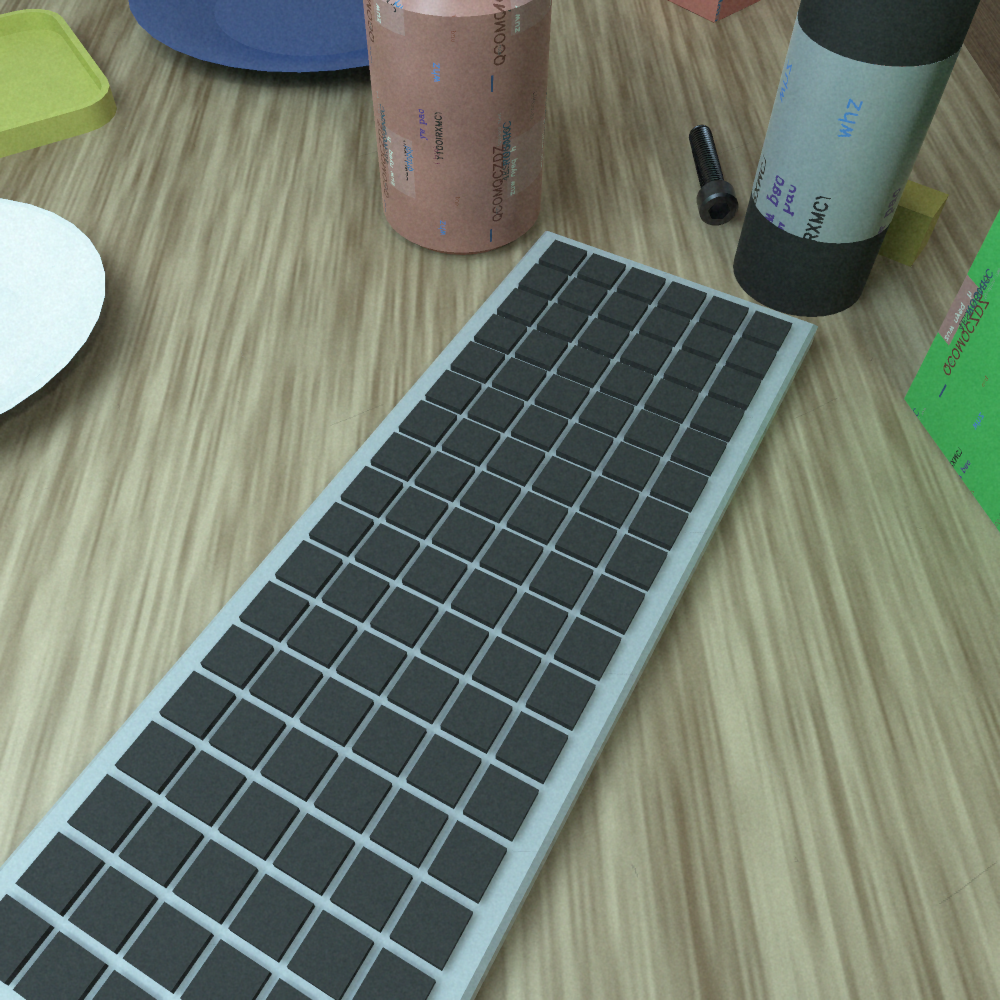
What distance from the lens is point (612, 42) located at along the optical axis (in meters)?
0.571

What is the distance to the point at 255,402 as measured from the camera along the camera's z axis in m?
0.388

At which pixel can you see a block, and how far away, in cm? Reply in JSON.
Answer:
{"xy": [912, 223], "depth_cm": 43.2}

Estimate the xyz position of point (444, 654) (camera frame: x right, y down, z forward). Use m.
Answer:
(-0.018, 0.049, 0.300)

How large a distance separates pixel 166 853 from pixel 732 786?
166 mm

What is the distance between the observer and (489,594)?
0.313 metres

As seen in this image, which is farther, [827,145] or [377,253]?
[377,253]

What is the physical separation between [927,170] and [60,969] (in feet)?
1.674

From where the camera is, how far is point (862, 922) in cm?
26.9

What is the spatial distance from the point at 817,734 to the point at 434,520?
14.4cm

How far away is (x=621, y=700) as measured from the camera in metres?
0.295

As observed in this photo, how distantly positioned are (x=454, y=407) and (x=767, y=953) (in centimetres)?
21.1

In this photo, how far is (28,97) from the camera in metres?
0.520

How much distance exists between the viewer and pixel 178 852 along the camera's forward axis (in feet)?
0.857

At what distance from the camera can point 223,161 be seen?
491mm

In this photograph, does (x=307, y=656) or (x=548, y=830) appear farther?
(x=307, y=656)

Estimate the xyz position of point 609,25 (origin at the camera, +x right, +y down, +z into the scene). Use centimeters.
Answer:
(6.7, -29.2, 58.4)

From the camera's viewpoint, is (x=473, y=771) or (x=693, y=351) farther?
(x=693, y=351)
